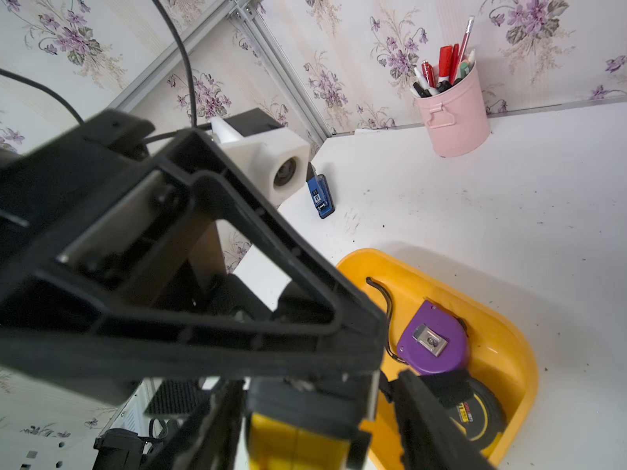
[request] How far does the camera sit from the point at column 469, row 273?
[reply] about 33.2 cm
[request] Depth of the point at column 241, row 225 from the viewer?
[reply] about 7.8 cm
[request] Taking depth into account, what's the distance between the point at column 444, row 194 and the point at column 469, row 273?
[reply] about 14.0 cm
[request] Is the point at column 58, row 77 or is the point at column 493, row 193 the farther one from the camera?
[reply] the point at column 58, row 77
[request] Identify the one closer to the camera: the point at column 417, row 384 or the point at column 444, row 194.
[reply] the point at column 417, row 384
[request] Estimate how far from the lens the point at column 597, row 225 is.
[reply] about 28.4 cm
[request] how far is the point at column 58, row 77 from the point at column 493, row 193 in real life
[reply] about 75.3 cm
[request] If I drew a straight line from the point at column 597, row 225 to the point at column 417, row 384, how long would it be?
[reply] about 34.7 cm
